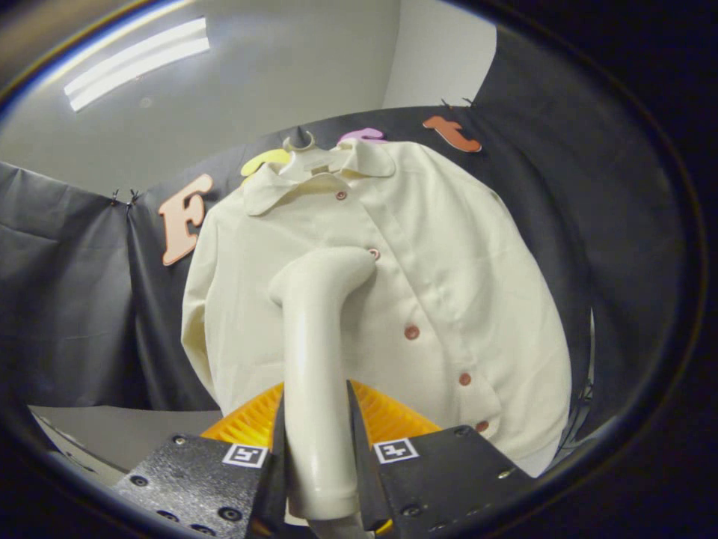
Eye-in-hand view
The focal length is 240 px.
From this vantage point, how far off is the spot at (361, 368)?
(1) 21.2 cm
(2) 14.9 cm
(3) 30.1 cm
(1)
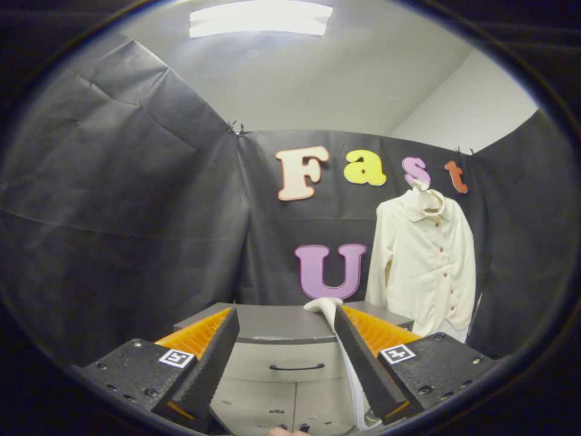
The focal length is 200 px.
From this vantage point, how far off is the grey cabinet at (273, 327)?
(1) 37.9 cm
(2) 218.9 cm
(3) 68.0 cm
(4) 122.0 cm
(1)
